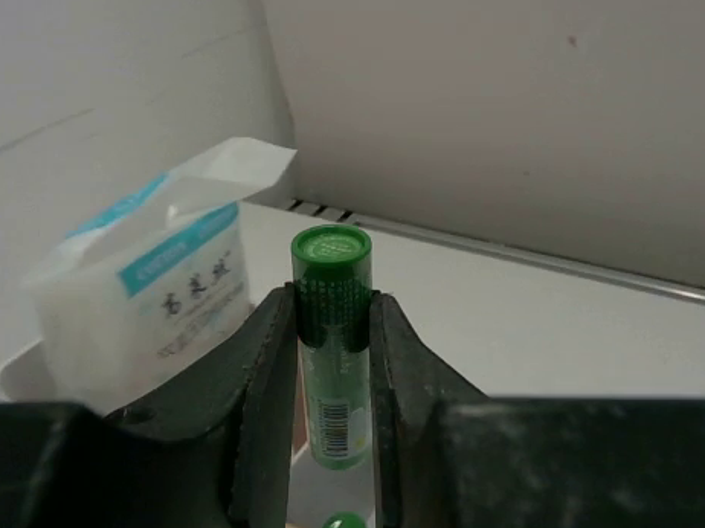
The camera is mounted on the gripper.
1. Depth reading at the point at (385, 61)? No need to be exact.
51 centimetres
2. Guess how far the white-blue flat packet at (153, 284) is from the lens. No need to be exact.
20 centimetres
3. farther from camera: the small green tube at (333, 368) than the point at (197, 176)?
no
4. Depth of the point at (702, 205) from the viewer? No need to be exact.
44 centimetres
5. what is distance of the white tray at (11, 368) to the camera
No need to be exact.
23 centimetres
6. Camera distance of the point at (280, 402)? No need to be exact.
10 centimetres
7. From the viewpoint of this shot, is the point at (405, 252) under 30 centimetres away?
no
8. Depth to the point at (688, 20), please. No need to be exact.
37 centimetres
